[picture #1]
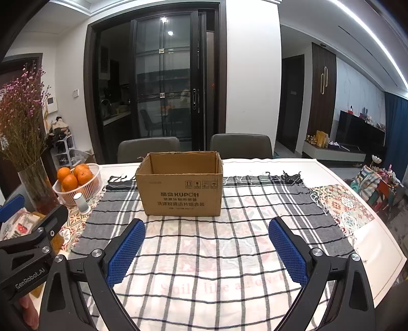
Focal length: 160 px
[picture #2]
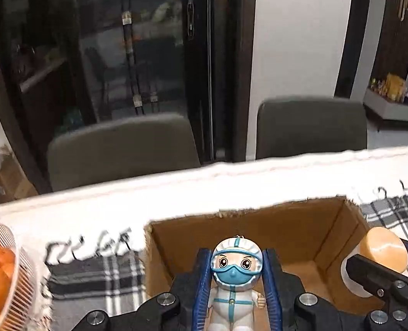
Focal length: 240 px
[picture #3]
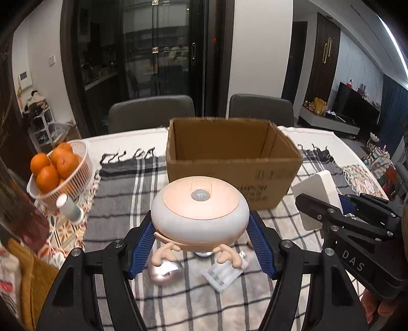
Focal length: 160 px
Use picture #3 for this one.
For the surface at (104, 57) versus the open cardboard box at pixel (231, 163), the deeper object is the surface at (104, 57).
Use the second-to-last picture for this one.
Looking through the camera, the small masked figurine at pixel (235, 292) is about 0.10m away.
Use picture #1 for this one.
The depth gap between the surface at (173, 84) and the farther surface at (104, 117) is 0.92m.
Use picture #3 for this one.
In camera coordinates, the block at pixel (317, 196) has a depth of 0.12m.
